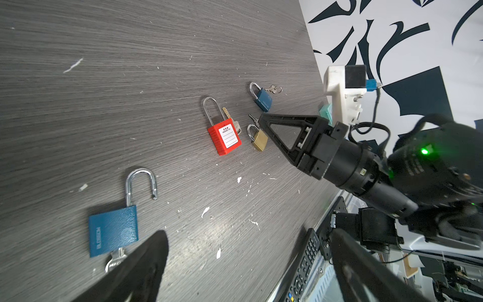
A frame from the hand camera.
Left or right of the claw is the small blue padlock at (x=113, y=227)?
Left.
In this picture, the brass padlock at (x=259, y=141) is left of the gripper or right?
Right.
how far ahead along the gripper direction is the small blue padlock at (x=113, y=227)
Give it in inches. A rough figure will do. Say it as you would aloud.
Two inches.
